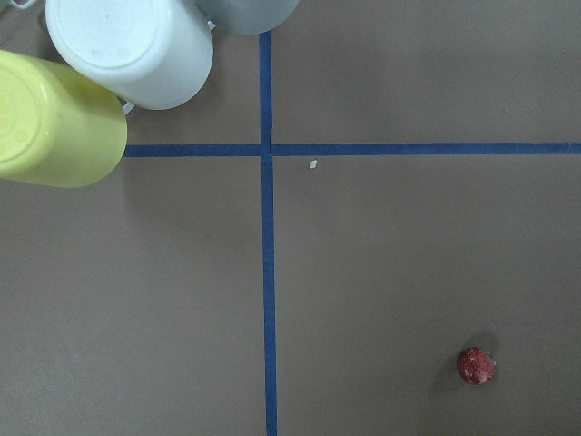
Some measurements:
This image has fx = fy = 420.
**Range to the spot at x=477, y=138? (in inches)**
14.3 in

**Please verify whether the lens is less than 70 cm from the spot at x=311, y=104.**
yes

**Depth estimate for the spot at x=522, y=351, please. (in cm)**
38.8 cm

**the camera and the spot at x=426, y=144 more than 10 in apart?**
yes

